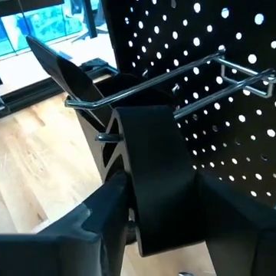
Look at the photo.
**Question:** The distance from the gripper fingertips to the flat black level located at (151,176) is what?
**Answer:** Approximately 0.6 in.

